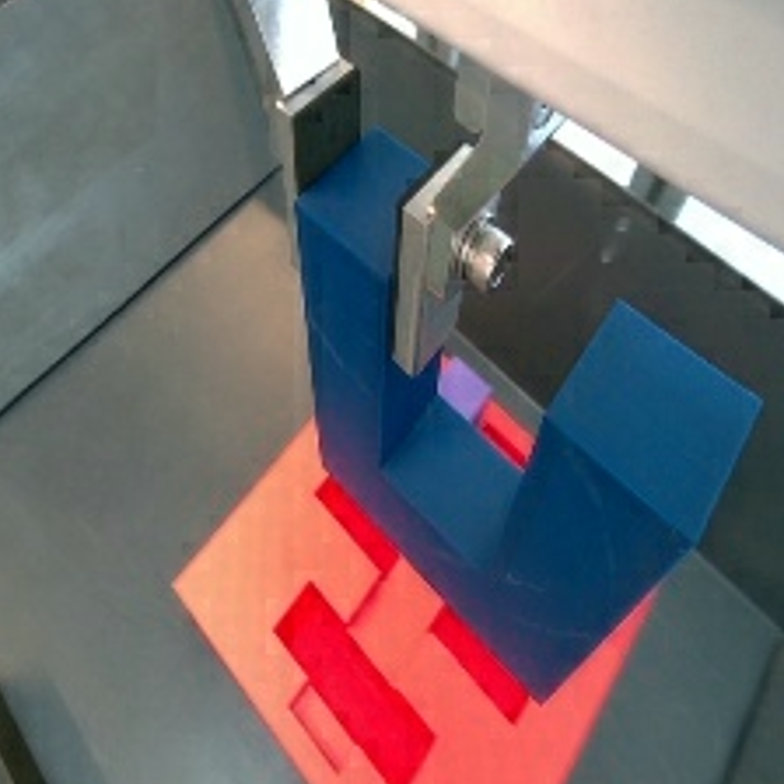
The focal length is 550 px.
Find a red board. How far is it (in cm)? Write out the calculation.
Position in the image: (411, 733)
Opposite edges: (194, 563), (572, 762)
Size in the image = √((572 - 194)² + (762 - 563)²) = 427 px
True size ≈ 24.5 cm
Distance = focal length × true size / size in the image = 550 × 24.5 / 427 = 31.6 cm
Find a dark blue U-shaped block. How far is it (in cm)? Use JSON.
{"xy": [638, 446], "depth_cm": 10.4}
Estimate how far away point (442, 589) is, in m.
0.188
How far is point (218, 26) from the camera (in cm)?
54.3
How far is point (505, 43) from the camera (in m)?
0.073
